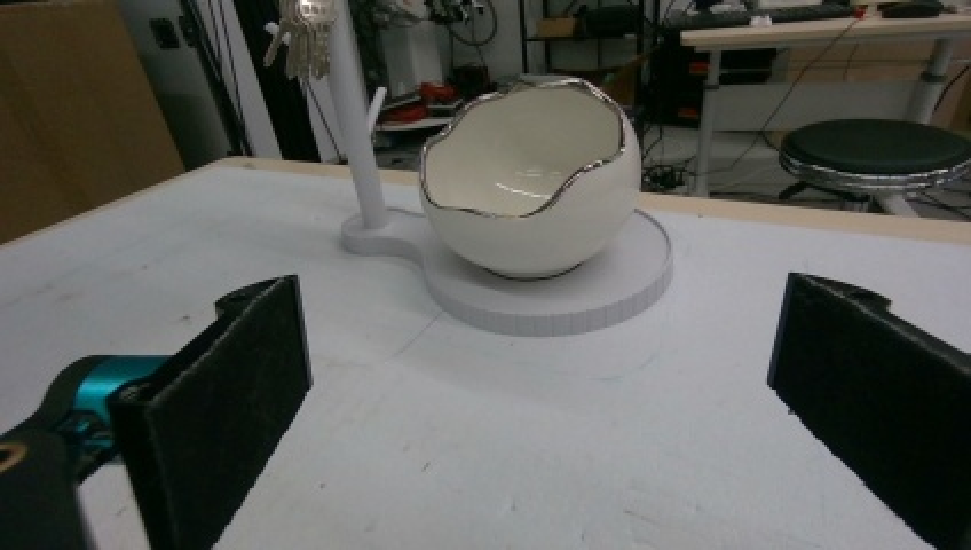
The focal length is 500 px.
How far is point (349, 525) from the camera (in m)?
0.19
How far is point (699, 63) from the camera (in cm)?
235.0
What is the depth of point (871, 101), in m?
1.54
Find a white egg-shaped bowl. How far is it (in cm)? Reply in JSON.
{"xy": [530, 163], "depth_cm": 32.8}
